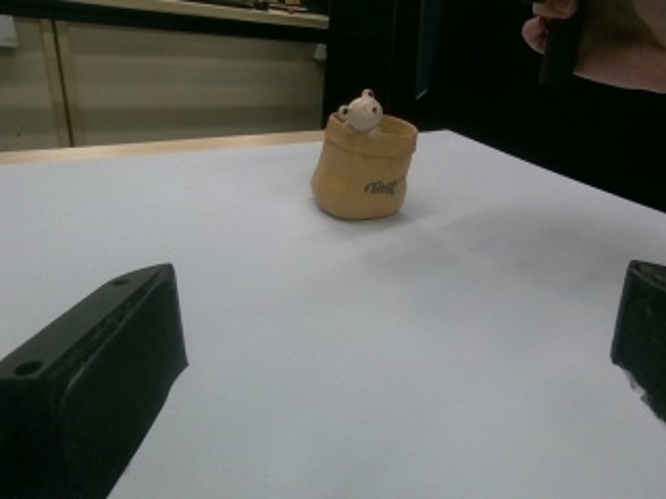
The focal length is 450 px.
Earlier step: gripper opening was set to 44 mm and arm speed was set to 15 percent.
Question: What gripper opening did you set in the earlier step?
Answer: 44 mm

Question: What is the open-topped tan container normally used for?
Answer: It is normally used for holding small items or a plant.

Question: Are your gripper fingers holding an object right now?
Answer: No, there is nothing held between your gripper fingers.

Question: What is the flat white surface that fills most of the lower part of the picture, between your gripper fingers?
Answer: Table

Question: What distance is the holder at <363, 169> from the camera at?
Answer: 357 millimetres, roughly.

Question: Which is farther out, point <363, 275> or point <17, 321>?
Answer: That would be point <363, 275>.

